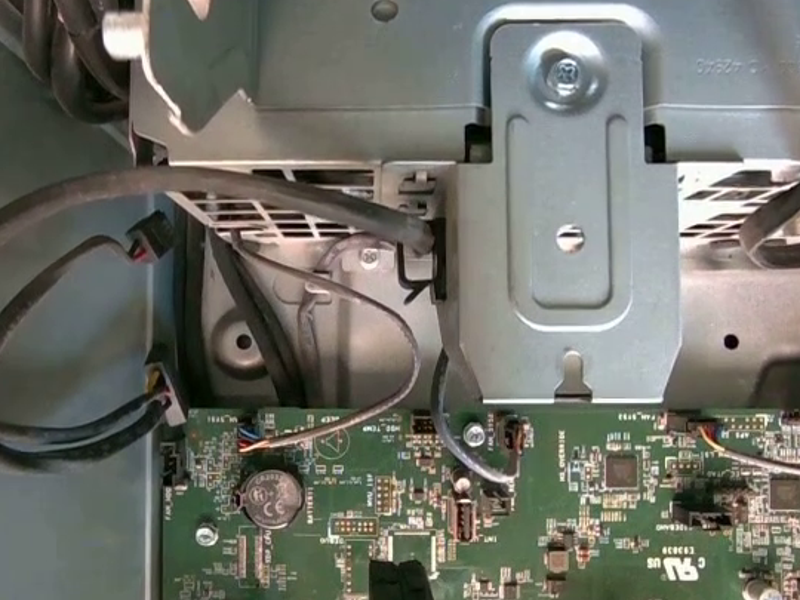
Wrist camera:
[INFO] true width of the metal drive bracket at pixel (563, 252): 49 mm
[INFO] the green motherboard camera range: 206 mm
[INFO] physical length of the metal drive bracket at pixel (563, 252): 83 mm
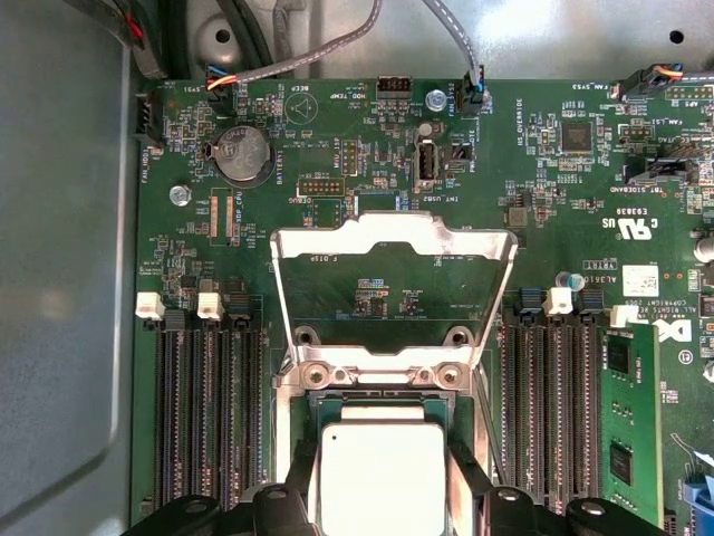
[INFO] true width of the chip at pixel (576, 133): 11 mm
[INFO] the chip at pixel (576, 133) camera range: 162 mm
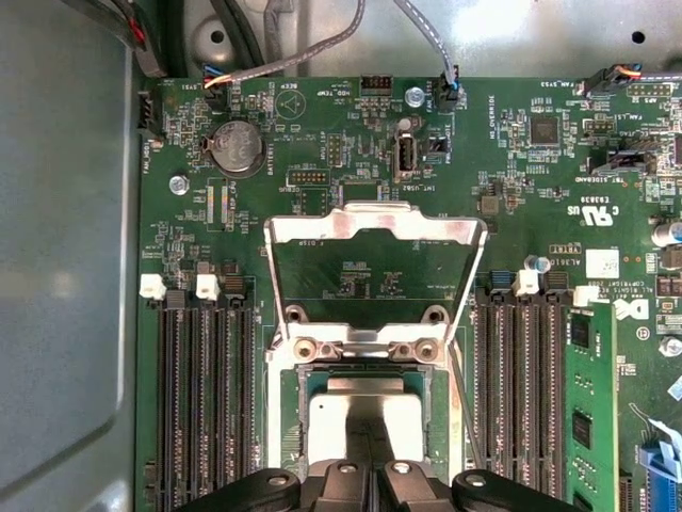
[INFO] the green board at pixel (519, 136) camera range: 168 mm
